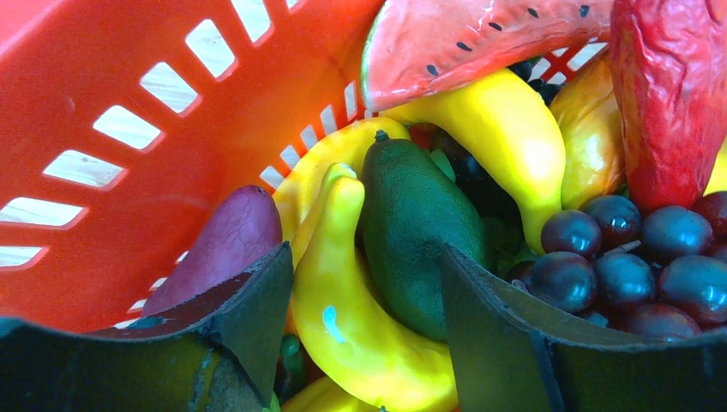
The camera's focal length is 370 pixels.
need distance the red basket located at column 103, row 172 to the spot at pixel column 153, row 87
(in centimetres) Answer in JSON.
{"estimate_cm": 2.9}
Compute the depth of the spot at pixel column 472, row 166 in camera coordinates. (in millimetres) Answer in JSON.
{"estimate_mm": 188}
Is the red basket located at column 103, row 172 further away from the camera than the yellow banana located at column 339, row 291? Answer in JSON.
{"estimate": false}
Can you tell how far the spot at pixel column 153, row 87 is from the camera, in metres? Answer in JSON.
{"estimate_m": 0.096}
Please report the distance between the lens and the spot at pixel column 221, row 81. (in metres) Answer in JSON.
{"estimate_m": 0.115}
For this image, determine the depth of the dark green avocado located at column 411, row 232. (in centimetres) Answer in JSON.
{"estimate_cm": 15.0}
